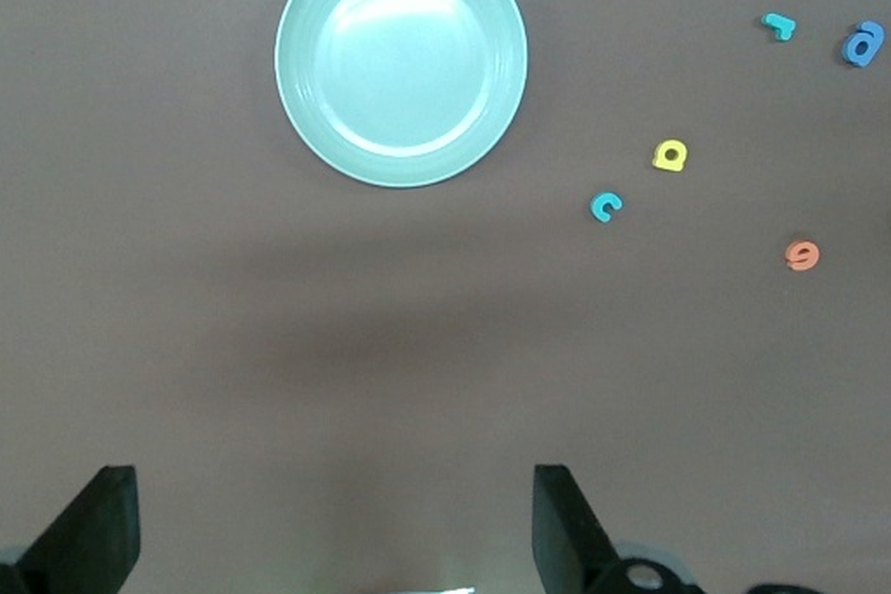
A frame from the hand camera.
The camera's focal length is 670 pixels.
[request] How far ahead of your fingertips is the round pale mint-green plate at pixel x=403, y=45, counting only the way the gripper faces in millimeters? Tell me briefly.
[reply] 390 millimeters forward.
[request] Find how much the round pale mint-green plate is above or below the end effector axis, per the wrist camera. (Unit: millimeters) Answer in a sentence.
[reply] You need 174 millimeters up.
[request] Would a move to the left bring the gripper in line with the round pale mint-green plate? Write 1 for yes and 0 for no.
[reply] 0
